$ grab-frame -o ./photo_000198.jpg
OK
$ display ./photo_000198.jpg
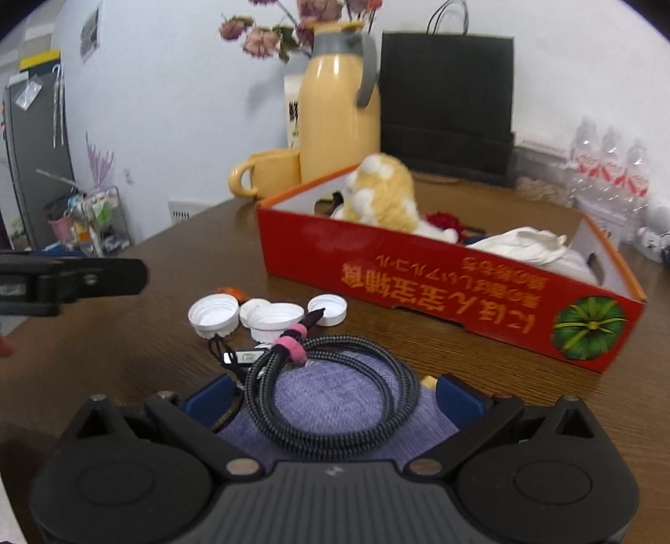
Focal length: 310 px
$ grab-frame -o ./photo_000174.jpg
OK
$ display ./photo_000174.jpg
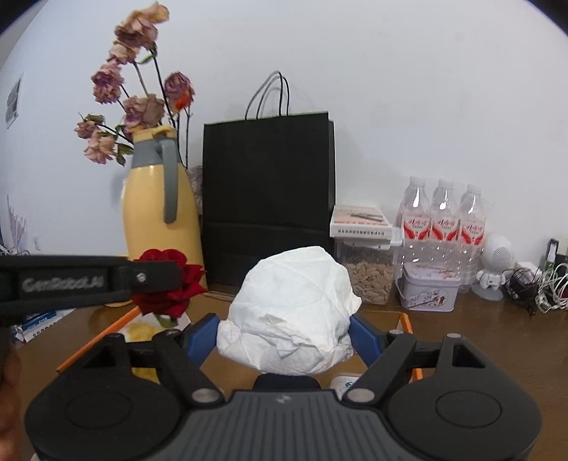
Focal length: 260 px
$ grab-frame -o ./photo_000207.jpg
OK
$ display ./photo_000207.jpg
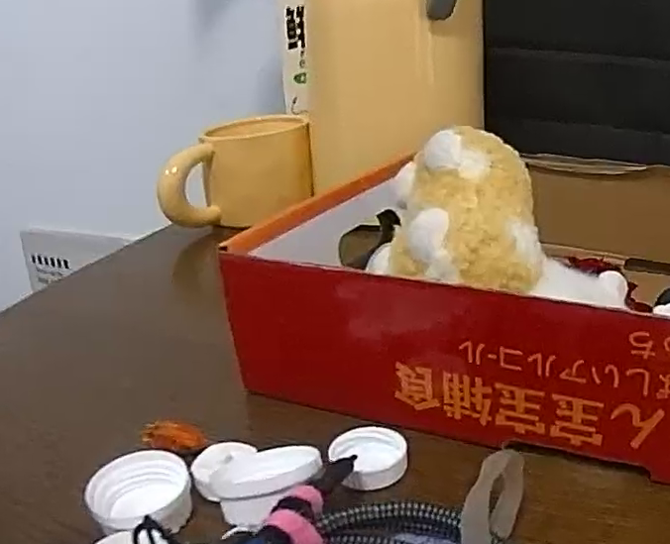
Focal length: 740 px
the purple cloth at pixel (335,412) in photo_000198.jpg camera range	148 millimetres
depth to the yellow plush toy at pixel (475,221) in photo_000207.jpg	278 millimetres
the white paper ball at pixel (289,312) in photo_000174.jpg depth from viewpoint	119 millimetres
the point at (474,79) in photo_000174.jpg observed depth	354 millimetres
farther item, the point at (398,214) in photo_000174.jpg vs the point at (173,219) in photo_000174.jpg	the point at (398,214) in photo_000174.jpg
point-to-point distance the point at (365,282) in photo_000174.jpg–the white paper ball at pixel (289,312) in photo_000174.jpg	350 millimetres
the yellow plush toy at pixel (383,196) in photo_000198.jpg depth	222 millimetres
